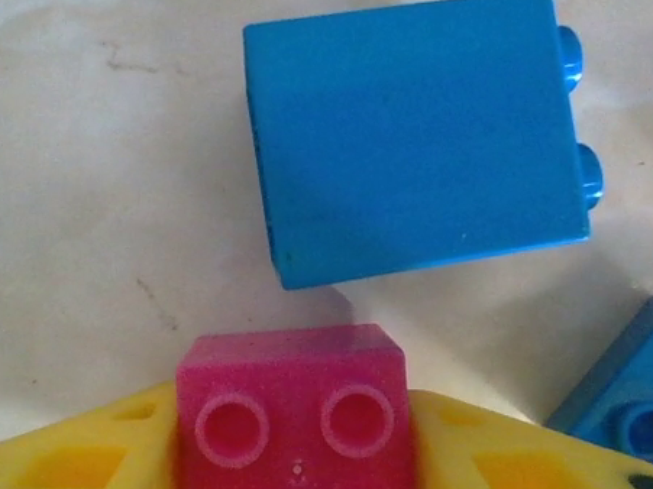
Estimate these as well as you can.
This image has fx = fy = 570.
To swap the places of the loose blue lego at [413, 133] and the magenta-pink lego at [293, 428], which way in the image must the loose blue lego at [413, 133] move, left or right? left
Pulling a blind down over this picture from the top, which disappears first: the magenta-pink lego at [293, 428] or the loose blue lego at [413, 133]? the loose blue lego
Measured horizontally, which is nearer the right border of the photo: the loose blue lego at [413, 133] or the magenta-pink lego at [293, 428]? the loose blue lego
Which of the loose blue lego at [413, 133] or the magenta-pink lego at [293, 428] would a wiper moving upward from the image's bottom border reach sooner? the magenta-pink lego
